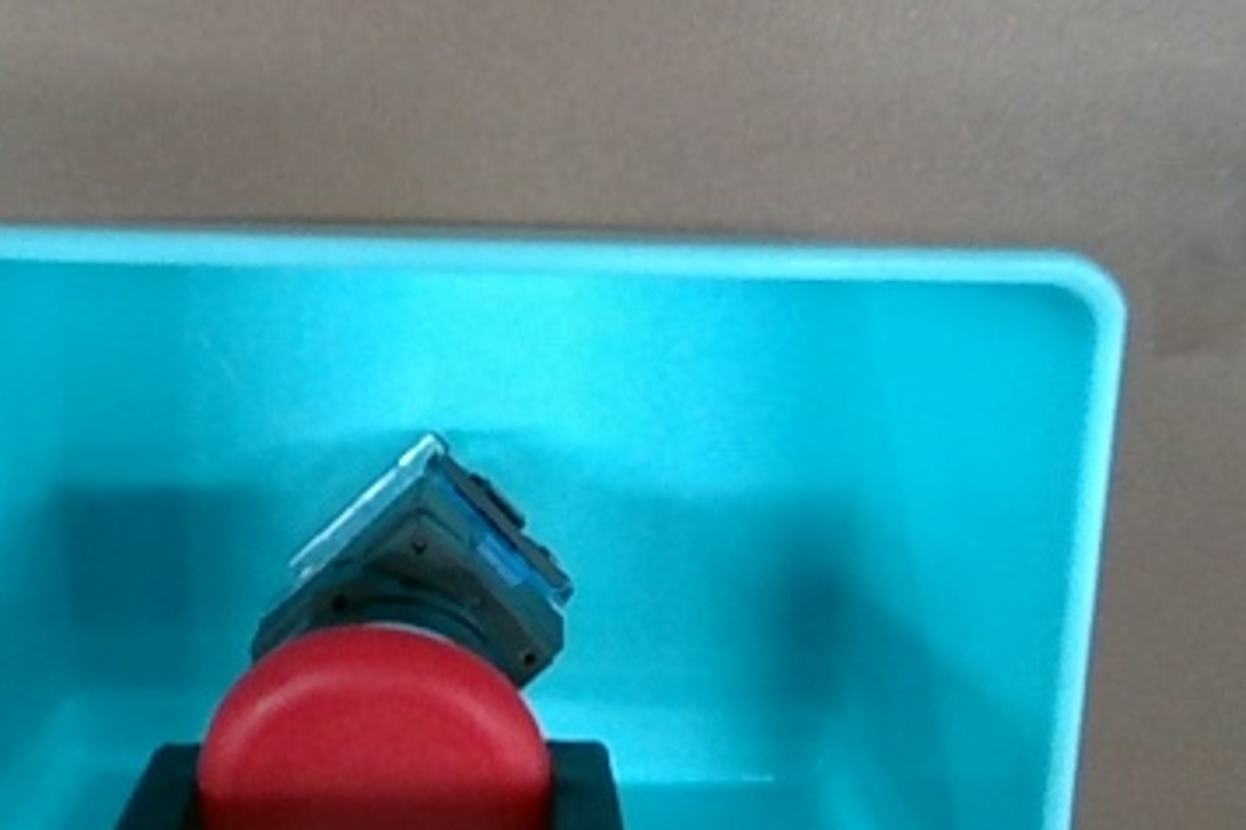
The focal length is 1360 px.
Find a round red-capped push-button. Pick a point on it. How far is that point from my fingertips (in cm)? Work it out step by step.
Where the fingertips would meet: pixel (380, 822), depth ≈ 16.4 cm
Round red-capped push-button: pixel (372, 768), depth ≈ 14.4 cm
Ahead = object depth - fingertip depth = 14.4 - 16.4 = -2.0 cm
Right of the fingertips ≈ 0.0 cm
Down from the fingertips ≈ -1.3 cm
Total distance = sqrt(ahead^2 + right^2 + down^2) = sqrt((-2.0)^2 + 0.0^2 + (-1.3)^2) = 2.4 cm
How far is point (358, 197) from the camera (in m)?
0.213
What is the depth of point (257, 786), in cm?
14.4
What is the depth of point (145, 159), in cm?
21.2
